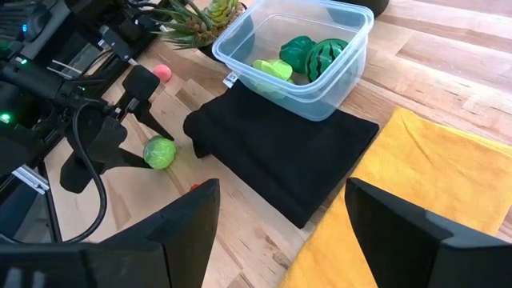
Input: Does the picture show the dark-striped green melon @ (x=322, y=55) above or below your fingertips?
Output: Above
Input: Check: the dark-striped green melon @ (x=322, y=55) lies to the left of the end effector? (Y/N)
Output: N
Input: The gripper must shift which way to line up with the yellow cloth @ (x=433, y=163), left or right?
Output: Right
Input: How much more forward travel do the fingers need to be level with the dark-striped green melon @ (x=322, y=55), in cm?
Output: 21.3 cm
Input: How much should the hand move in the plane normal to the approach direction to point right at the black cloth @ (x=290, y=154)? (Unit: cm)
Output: 2.4 cm right, 6.5 cm down
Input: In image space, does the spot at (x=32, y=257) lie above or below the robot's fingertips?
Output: Below
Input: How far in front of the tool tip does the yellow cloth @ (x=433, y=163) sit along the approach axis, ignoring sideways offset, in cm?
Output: 12.8 cm
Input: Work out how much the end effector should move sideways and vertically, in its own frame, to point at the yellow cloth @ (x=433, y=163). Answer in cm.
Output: 15.3 cm right, 4.8 cm down
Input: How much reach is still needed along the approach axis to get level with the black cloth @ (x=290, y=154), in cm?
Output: 19.2 cm
